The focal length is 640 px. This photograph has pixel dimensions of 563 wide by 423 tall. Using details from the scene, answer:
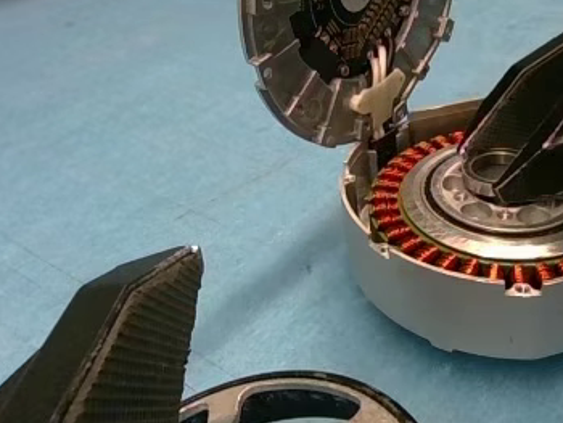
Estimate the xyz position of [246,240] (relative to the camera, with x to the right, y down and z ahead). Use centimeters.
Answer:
(-1.0, 0.9, 20.3)

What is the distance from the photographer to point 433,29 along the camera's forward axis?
0.185 meters

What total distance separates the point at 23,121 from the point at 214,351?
7.09 inches

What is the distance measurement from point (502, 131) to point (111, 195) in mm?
137

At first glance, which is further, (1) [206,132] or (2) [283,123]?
(1) [206,132]

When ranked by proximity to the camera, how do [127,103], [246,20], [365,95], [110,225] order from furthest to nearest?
[127,103], [110,225], [365,95], [246,20]

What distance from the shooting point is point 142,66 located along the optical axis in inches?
13.10

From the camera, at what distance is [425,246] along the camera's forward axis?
0.150 meters

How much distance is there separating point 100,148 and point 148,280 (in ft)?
0.614

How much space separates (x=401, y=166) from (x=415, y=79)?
0.029 metres

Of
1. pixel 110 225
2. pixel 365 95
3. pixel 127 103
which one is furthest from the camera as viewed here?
pixel 127 103

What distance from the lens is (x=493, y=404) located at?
144 millimetres

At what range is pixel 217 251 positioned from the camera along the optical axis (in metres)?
0.200

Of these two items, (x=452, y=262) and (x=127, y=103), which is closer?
(x=452, y=262)

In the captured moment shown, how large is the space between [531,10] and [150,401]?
0.328 metres

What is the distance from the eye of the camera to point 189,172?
24.0cm

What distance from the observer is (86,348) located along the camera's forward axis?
7.4 centimetres

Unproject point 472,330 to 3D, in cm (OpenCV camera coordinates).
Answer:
(4.2, 2.6, 13.7)

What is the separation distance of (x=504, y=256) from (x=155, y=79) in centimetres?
22.1

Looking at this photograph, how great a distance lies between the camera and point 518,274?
0.137 meters

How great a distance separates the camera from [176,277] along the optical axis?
96 millimetres

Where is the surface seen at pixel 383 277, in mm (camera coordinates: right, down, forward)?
(24, 15, 147)
